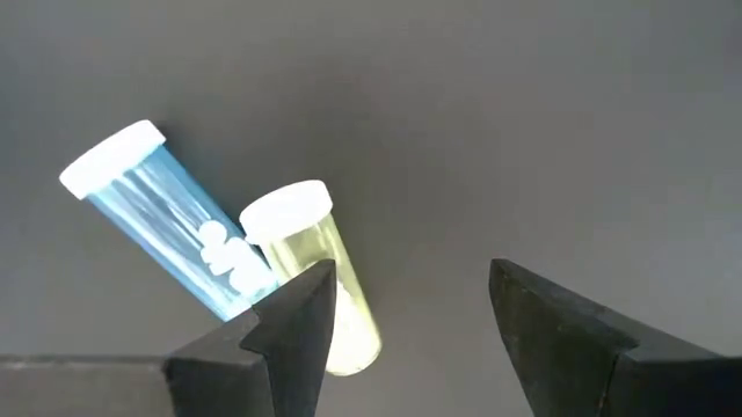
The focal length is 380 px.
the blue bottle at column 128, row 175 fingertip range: 0.086 m
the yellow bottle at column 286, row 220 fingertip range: 0.040 m
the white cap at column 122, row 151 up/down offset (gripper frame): 0.036 m up
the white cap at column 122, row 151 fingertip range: 0.089 m
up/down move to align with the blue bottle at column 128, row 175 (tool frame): 0.029 m up
